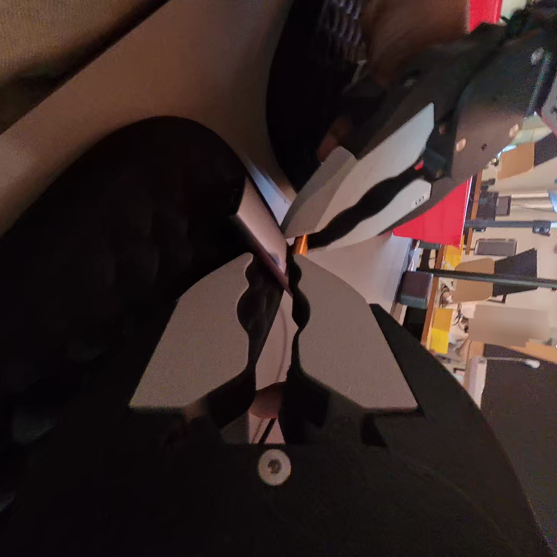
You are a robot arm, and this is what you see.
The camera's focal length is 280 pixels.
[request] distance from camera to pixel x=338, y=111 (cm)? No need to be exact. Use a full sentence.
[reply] Seen from the camera, pixel x=338, y=111 lies at a depth of 15 cm.
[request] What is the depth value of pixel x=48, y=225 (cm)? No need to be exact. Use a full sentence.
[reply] In camera coordinates, pixel x=48, y=225 has a depth of 8 cm.
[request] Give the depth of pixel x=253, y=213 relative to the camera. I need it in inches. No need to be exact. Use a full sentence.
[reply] The camera is separated from pixel x=253, y=213 by 5 in.
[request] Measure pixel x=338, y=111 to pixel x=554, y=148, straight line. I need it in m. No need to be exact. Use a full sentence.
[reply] As the crow flies, pixel x=338, y=111 to pixel x=554, y=148 is 3.05 m.
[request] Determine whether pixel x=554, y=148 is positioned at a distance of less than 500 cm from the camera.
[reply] Yep
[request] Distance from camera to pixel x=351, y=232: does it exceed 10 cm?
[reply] Yep
